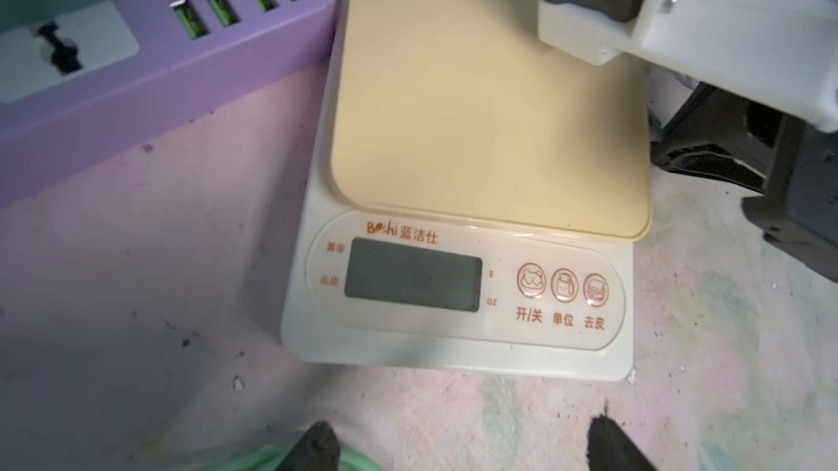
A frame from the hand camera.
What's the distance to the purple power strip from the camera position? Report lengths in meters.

0.114 m

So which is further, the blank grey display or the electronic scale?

the electronic scale

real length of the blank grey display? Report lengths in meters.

0.045 m

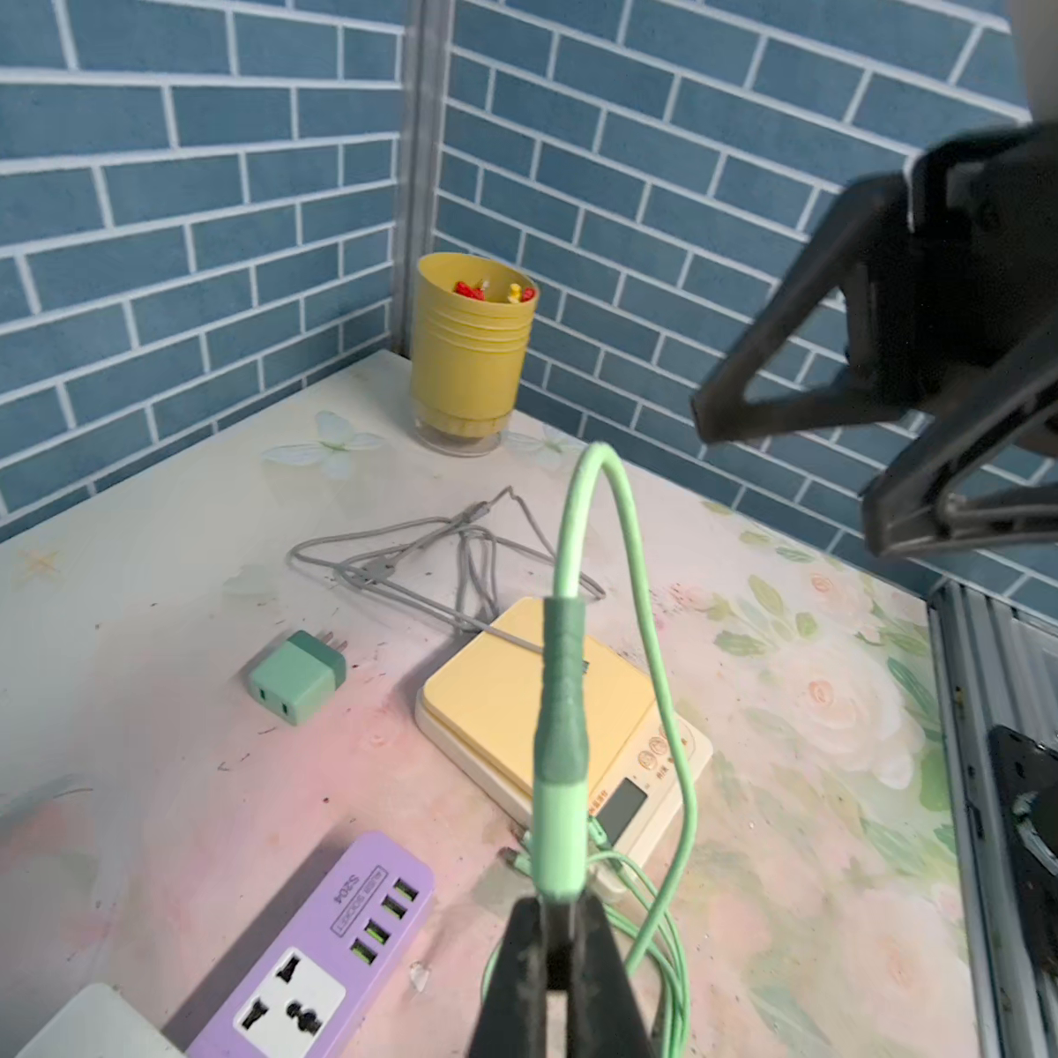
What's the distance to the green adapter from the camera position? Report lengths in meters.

0.373 m

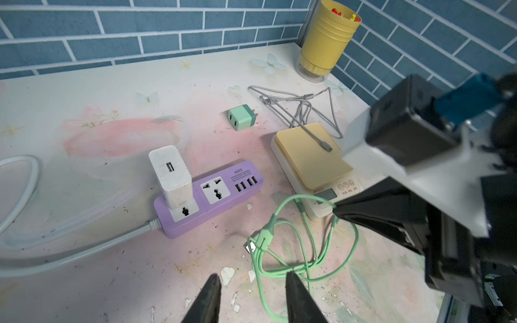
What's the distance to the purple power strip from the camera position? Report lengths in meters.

0.263 m

